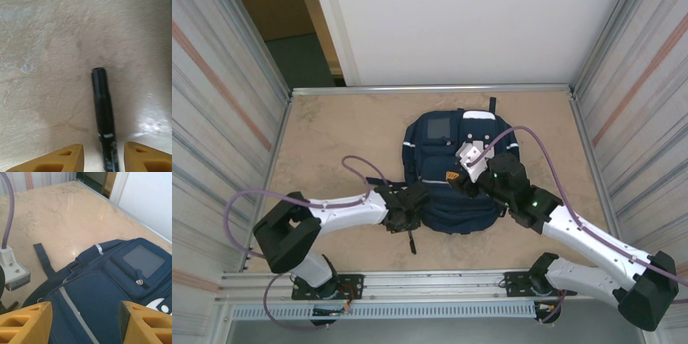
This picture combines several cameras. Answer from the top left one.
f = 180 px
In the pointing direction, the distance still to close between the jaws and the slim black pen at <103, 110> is 6 millimetres.
